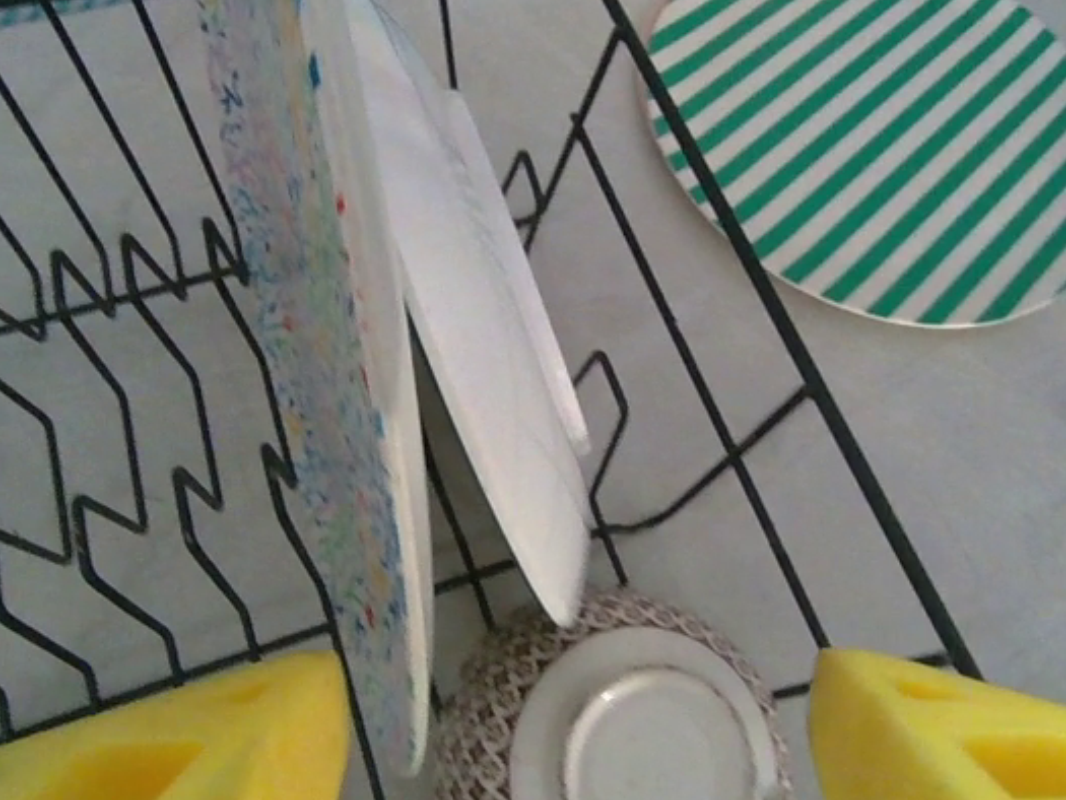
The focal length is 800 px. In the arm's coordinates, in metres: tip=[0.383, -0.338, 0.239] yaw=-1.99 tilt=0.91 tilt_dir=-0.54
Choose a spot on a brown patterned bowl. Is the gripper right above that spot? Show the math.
Brown patterned bowl: at (612, 746)
Where the gripper would land: (498, 742)
Offset right in the picture ~ 0.029 m
Offset up in the picture ~ -0.001 m
Picture right, in the arm's axes = (cos(yaw), sin(yaw)) = (cos(-1.99), sin(-1.99)) = (-0.407, -0.913)
Picture up, in the arm's axes = (-sin(yaw), cos(yaw)) = (0.913, -0.407)
Move = offset right * picture right + offset up * picture up = 0.029 * (-0.407, -0.913) + (-0.001) * (0.913, -0.407) = (-0.013, -0.026) m
Target = tip + move = (0.383, -0.338) + (-0.013, -0.026) = (0.370, -0.364) m
Length of the move = sqrt((-0.013)**2 + (-0.026)**2) = 0.029 m
Lined up (within 0.02 m)? 0.029 >= 0.02, so no
